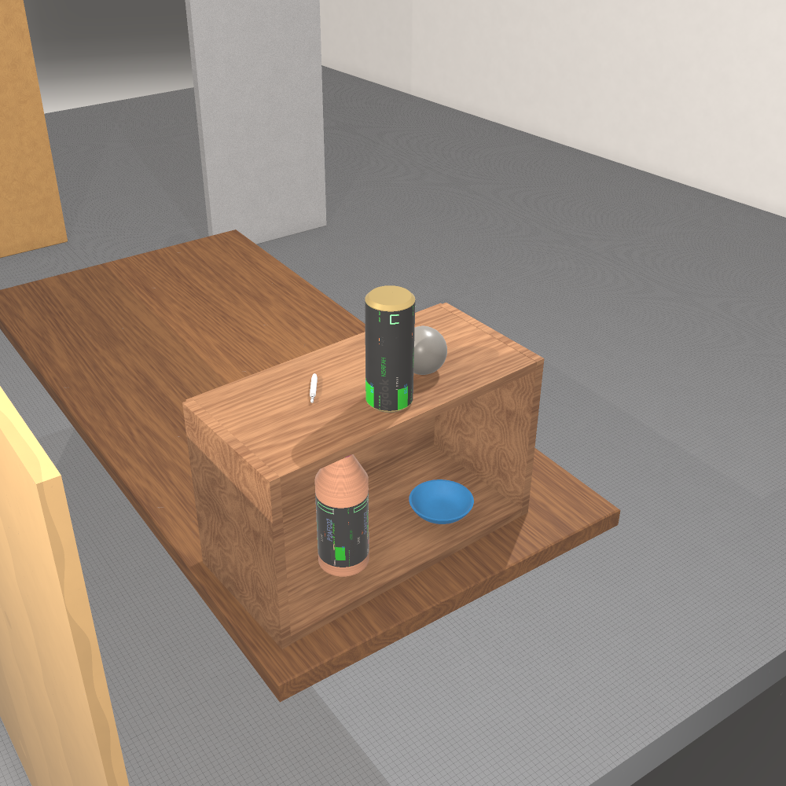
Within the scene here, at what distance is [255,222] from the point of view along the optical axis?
3.895 m

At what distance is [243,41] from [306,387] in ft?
8.881

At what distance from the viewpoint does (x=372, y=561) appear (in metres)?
1.238

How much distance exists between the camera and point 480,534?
1290 mm

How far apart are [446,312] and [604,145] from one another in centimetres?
374.9

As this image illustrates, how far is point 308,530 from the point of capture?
1286 millimetres

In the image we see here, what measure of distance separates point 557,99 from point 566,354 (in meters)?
2.092

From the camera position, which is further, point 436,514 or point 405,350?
point 436,514

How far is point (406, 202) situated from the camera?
4320 mm

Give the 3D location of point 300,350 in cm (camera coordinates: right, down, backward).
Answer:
(-15.6, -7.2, -168.8)

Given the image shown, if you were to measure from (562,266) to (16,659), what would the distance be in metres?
2.823

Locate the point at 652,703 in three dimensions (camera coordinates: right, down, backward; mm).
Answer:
(541, 645, -2083)

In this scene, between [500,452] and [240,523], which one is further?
[500,452]

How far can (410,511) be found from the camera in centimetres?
131.9

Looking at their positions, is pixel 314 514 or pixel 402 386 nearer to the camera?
pixel 402 386

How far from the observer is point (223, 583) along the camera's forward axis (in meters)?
1.217

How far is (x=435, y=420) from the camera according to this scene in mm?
1418
